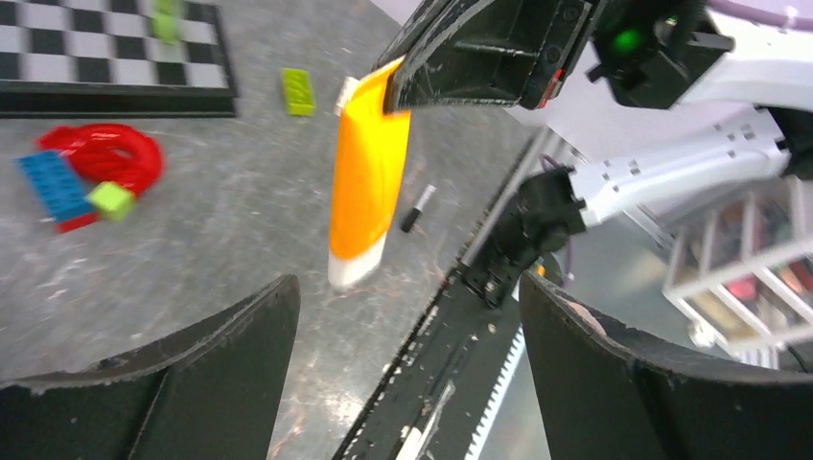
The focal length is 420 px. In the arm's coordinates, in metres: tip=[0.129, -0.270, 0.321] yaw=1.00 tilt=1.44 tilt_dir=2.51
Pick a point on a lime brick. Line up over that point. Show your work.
Lime brick: at (111, 196)
Spot straight below the gripper: (286, 406)
Error right in the picture ≈ -0.193 m
Error up in the picture ≈ 0.172 m
Picture right, in the arm's axes = (cos(yaw), sin(yaw)) = (cos(1.00), sin(1.00)) = (0.540, 0.841)
Picture up, in the arm's axes = (-sin(yaw), cos(yaw)) = (-0.841, 0.540)
Move = error right · picture right + error up · picture up = -0.193 · (0.540, 0.841) + 0.172 · (-0.841, 0.540) = (-0.249, -0.069) m
Goal = tip + move = (0.129, -0.270) + (-0.249, -0.069) = (-0.120, -0.339) m
Length of the move = √((-0.249)² + (-0.069)²) = 0.258 m
Lined up before the move (within 0.02 m)? 0.258 ≥ 0.02, so no
